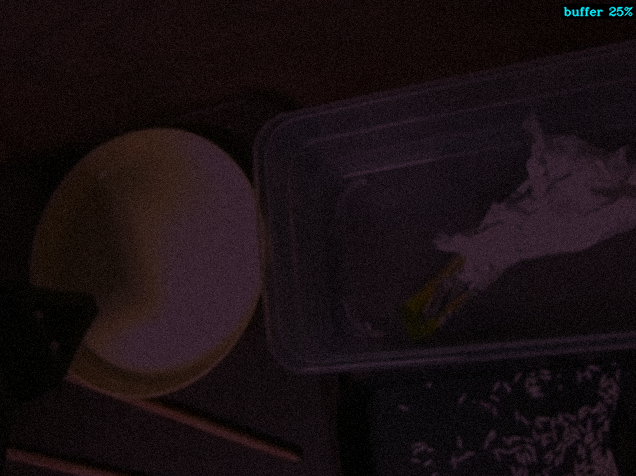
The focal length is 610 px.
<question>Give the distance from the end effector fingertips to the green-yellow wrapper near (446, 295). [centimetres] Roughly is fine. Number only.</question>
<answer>26</answer>
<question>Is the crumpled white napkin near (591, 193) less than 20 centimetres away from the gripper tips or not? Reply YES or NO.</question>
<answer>NO</answer>
